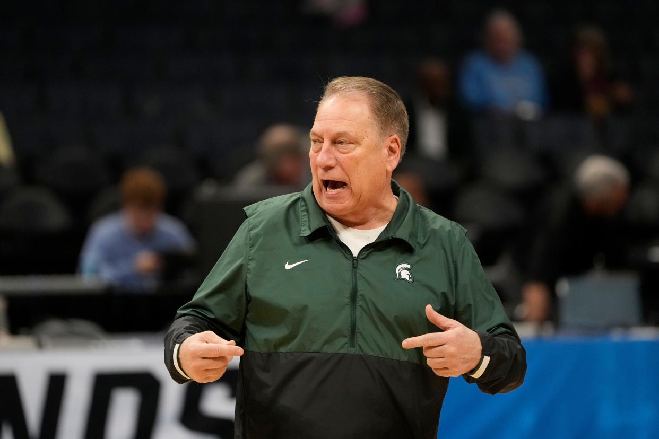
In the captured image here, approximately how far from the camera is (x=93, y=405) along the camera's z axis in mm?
7840

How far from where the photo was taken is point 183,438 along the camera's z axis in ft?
26.1

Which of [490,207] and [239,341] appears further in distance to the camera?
[490,207]

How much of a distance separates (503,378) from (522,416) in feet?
11.7

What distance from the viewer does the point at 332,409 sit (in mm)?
4711

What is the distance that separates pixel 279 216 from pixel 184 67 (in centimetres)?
1369

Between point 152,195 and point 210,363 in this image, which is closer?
point 210,363

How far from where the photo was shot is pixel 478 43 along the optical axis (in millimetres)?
20328

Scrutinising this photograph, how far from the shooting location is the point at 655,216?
14992mm

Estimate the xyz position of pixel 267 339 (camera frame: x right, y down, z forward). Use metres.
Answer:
(-0.15, 0.30, 4.78)

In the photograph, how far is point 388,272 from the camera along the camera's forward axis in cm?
484

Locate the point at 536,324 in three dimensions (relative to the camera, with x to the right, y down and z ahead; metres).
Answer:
(1.16, 0.59, 10.67)

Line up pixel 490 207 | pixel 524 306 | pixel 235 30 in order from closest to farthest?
pixel 524 306 → pixel 490 207 → pixel 235 30

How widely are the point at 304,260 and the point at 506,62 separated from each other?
1285cm

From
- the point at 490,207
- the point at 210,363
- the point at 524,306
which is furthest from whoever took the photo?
the point at 490,207

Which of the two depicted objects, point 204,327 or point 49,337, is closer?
point 204,327

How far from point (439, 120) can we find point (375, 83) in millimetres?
11114

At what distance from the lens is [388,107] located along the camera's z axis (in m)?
4.94

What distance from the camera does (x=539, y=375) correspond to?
8266mm

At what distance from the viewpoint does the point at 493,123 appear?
17.0 metres

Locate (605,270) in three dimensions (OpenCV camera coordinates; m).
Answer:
(1.76, 0.32, 12.18)

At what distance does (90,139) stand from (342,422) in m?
11.9

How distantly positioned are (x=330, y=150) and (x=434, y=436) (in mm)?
828
